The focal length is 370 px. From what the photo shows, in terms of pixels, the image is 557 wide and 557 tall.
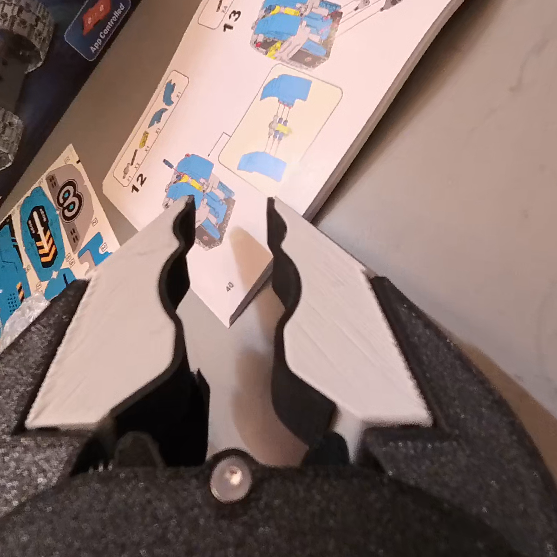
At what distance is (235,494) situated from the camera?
0.181ft

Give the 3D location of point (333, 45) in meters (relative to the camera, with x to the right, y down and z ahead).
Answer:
(0.022, -0.098, 0.149)

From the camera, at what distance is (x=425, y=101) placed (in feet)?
0.485

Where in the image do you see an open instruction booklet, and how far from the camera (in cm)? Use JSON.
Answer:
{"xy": [298, 80], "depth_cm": 15.6}

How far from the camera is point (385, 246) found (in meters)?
0.143

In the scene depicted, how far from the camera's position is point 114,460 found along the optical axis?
0.216 ft

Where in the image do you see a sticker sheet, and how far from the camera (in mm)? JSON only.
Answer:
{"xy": [27, 249], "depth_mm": 232}

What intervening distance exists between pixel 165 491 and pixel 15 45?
0.276 m

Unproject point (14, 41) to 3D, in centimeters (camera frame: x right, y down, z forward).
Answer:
(-16.7, -14.9, 20.1)

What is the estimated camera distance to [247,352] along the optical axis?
15.6cm

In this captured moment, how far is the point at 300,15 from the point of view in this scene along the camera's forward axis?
158mm

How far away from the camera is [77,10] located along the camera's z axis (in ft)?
0.711

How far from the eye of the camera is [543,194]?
0.127 m
